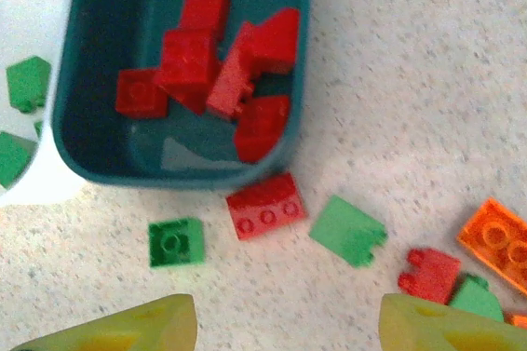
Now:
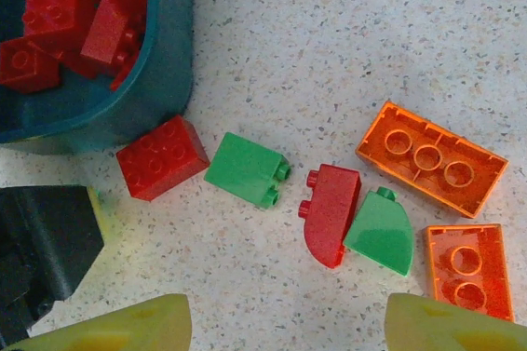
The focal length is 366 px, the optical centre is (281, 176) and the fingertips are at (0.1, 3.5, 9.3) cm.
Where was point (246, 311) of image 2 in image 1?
out of view
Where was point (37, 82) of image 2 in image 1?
[150, 113]
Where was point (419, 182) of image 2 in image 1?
[510, 275]
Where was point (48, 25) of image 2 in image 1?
[184, 76]
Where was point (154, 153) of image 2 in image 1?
[264, 205]
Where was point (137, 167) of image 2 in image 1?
[247, 214]
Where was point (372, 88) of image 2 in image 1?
[468, 173]
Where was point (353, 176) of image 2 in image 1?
[456, 264]
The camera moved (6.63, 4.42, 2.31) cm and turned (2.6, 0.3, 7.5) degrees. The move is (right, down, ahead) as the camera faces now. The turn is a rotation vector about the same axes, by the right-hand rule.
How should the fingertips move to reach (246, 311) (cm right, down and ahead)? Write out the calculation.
Match in image 1: out of view, so can't triangulate
Depth ≈ 20.5 cm
Right of the camera = (x − centre x) × depth / focal length = (246 − 281) × 20.5 / 366 = -2.0 cm
Down from the camera = (y − centre y) × depth / focal length = (311 − 176) × 20.5 / 366 = 7.6 cm
From the fingertips = (right, down, depth) − fingertips = (-2.0, 7.6, 20.5) − (0.1, 3.5, 9.3) = (-2.1, 4.1, 11.2) cm
Would closing now pinch that exact spot? no
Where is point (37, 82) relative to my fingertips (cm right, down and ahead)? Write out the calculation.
Match in image 1: (150, 113)
Lens distortion: small
Without the rotation = (150, 113) rotated by (-2.6, -0.3, -7.5) degrees = (143, 147)
Shift in x = 143 − 37 = 106 px
Pixels from centre = 143 − 281 = -138 px
Depth = (focal length × move right − pixels from centre × move ahead) / shift = (366 × 6.63 − (-138) × 2.31) / 106 = (2426.58 − (-318.78)) / 106 = 2745.36 / 106 = 25.9 cm
Right of the camera ≈ -17.5 cm
Down from the camera ≈ -6.8 cm
From the fingertips = (right, down, depth) − fingertips = (-17.5, -6.8, 25.9) − (0.1, 3.5, 9.3) = (-17.6, -10.3, 16.6) cm
Would closing now pinch that exact spot? no
